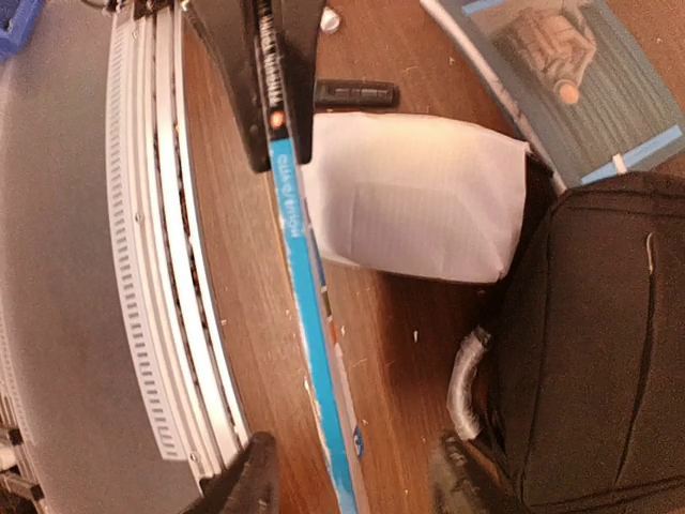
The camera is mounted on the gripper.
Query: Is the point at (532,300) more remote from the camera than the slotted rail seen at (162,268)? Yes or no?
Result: No.
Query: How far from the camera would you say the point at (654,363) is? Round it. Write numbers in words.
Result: Twenty-one centimetres.
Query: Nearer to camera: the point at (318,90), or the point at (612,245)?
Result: The point at (612,245).
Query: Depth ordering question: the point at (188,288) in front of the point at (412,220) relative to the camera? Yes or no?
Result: No.
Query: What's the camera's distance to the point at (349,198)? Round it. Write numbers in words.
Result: Twenty-six centimetres.
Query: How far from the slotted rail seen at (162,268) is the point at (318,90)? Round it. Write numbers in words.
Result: Twenty-five centimetres.
